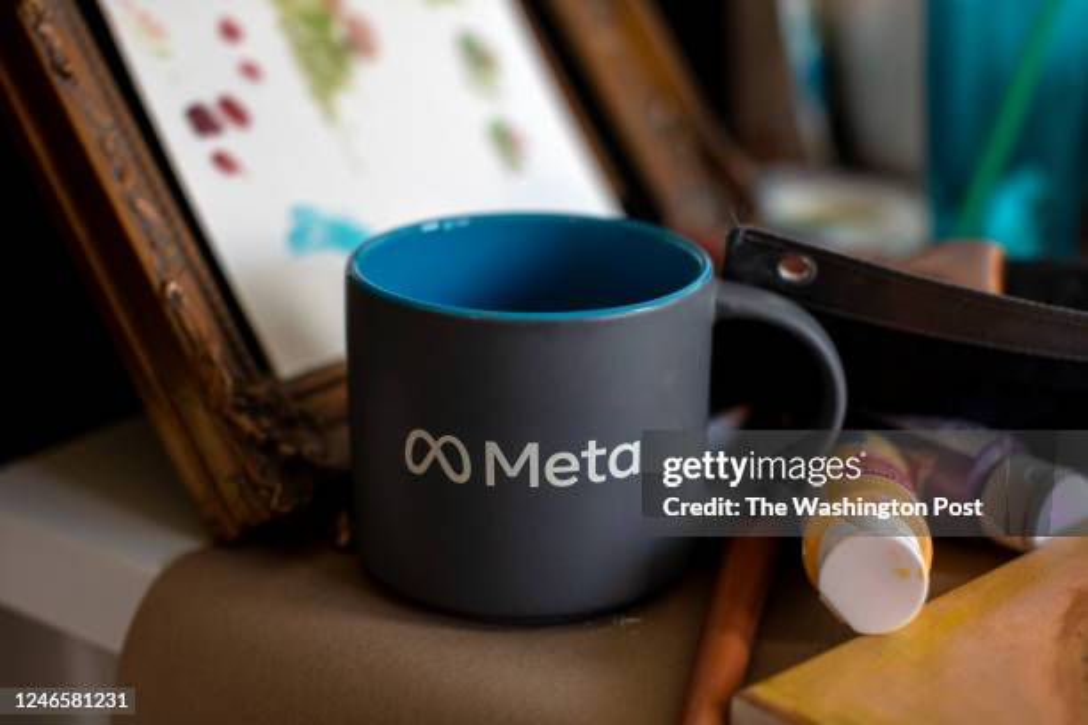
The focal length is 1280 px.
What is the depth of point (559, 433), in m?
0.366
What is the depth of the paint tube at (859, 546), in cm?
34.5
